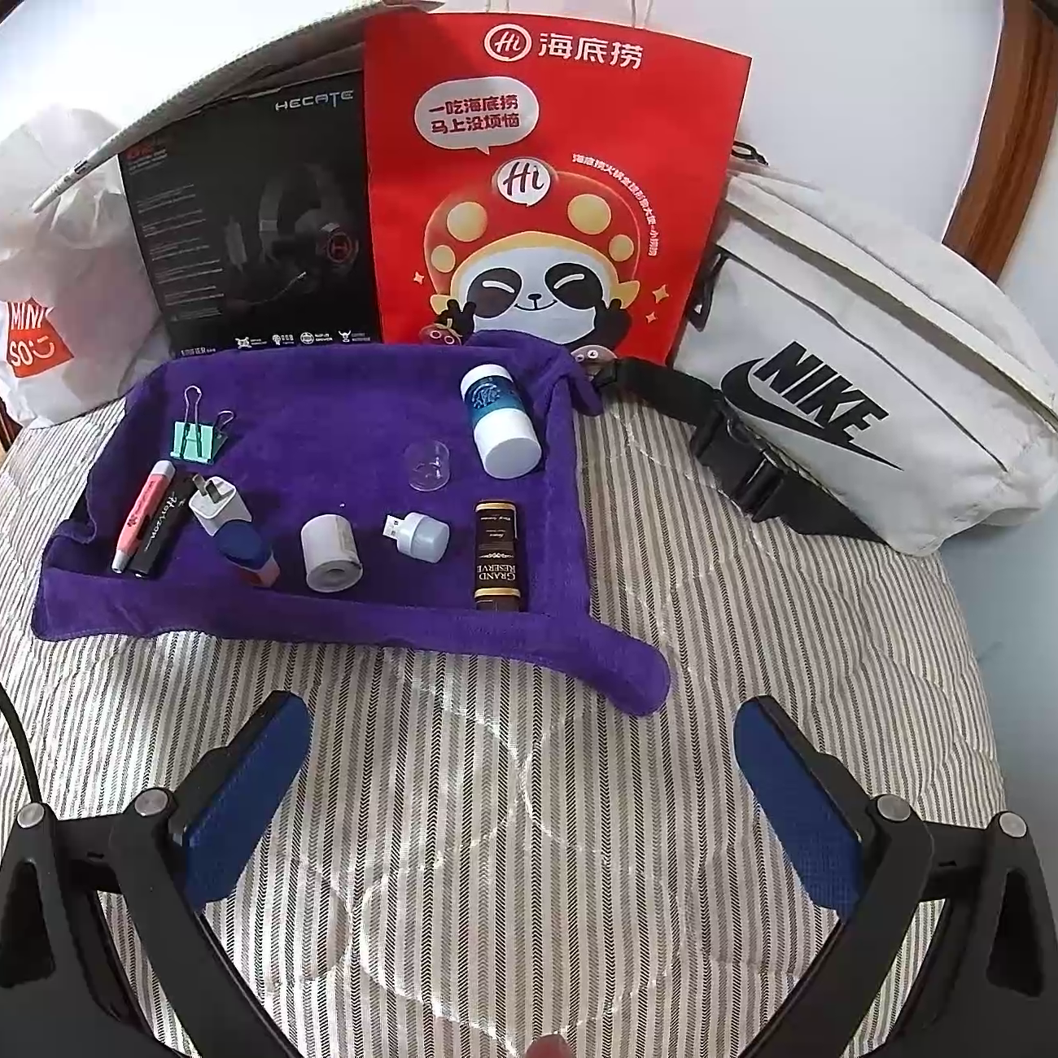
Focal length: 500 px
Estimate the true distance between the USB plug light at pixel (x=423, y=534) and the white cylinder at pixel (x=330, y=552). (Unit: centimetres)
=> Approx. 5.0 cm.
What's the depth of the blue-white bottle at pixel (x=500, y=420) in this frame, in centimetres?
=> Approx. 28.7 cm.
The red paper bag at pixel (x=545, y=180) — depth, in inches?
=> Approx. 9.9 in.
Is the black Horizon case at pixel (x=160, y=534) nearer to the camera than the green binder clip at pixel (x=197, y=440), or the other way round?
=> The black Horizon case.
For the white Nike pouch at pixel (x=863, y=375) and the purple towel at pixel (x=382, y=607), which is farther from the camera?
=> The white Nike pouch.
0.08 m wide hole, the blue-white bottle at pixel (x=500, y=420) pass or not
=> Yep.
